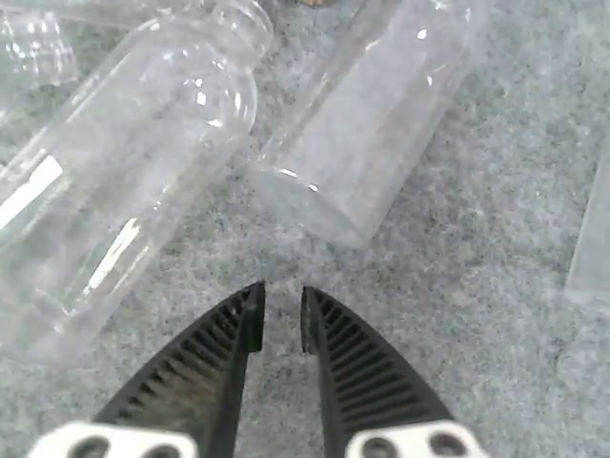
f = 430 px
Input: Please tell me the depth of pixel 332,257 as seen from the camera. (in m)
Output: 0.146m
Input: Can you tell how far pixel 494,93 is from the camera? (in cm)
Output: 16.6cm
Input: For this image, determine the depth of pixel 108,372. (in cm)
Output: 12.9cm
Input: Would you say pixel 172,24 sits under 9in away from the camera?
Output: yes
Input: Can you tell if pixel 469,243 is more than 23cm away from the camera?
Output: no
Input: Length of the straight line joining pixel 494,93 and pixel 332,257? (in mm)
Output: 91mm
